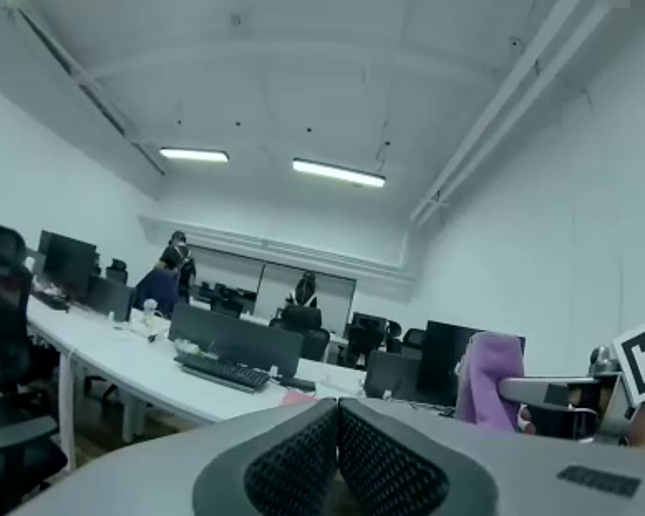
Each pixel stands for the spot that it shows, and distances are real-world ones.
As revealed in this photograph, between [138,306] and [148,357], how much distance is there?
4.867 feet

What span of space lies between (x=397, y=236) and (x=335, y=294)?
1.517 metres

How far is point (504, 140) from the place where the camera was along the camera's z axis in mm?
2090

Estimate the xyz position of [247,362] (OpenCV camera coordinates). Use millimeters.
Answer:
(-413, 566, 1274)

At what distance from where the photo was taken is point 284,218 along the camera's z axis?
454.7 cm

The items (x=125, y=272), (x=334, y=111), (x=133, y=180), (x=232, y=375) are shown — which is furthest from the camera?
(x=133, y=180)

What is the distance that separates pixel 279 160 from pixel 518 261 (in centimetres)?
368.0

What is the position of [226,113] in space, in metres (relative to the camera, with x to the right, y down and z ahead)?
(-1.376, -2.068, 3.249)

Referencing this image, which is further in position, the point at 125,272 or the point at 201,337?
the point at 125,272

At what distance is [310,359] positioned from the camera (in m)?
1.901

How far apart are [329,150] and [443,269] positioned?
2.365m

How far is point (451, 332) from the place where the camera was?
113.1cm

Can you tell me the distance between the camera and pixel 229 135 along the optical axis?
12.121 ft

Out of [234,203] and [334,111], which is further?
[234,203]

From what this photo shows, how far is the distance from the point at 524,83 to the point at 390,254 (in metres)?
3.107

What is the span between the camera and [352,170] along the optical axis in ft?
9.908

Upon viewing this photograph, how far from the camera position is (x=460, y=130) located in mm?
2540

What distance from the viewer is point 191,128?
3.649 m

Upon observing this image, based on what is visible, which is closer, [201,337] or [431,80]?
[201,337]

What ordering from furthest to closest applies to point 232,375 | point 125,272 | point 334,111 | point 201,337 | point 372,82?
point 125,272
point 334,111
point 372,82
point 201,337
point 232,375

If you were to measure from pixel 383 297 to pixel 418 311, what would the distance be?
70.8 cm

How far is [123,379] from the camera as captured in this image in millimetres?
732

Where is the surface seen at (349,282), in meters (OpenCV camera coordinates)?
(0.485, 0.456, 4.540)
